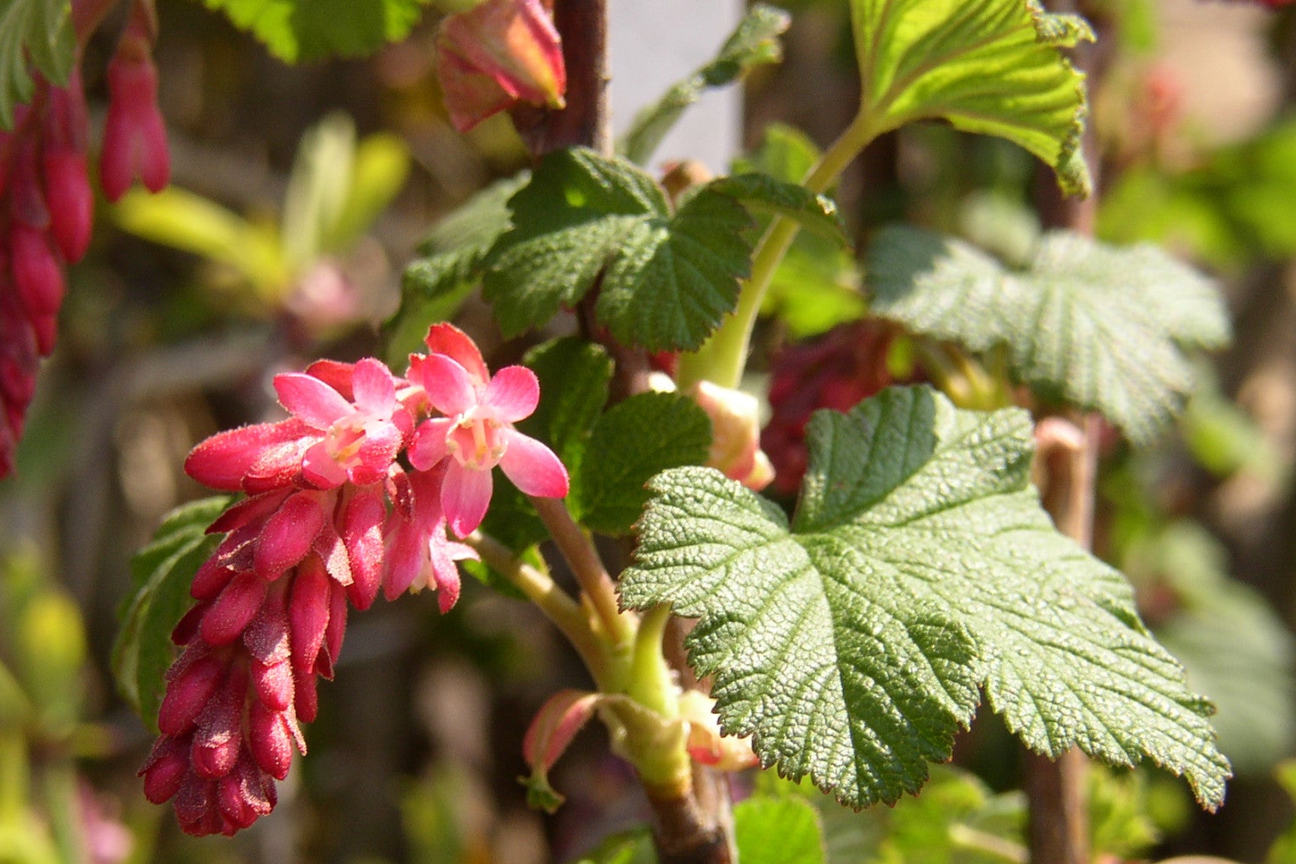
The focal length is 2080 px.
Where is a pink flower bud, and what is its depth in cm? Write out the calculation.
Pixel: (133, 123)
Edge pixels: (126, 191), (131, 31)
Size in the image = sqrt((131 - 126)**2 + (191 - 31)**2) = 160 px
Actual size ~ 1.0 cm
Depth = focal length * actual size / size in the image = 2080 * 1.0 / 160 = 13.0 cm
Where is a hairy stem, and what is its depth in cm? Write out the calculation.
Pixel: (765, 264)
Edge pixels: (688, 386), (864, 113)
Size in the image = sqrt((864 - 688)**2 + (386 - 113)**2) = 325 px
Actual size ~ 2.0 cm
Depth = focal length * actual size / size in the image = 2080 * 2.0 / 325 = 12.8 cm
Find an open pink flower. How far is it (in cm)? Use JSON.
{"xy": [477, 428], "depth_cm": 10.6}
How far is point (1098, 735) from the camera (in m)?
0.108
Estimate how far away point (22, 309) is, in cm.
12.7
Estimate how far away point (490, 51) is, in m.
0.118
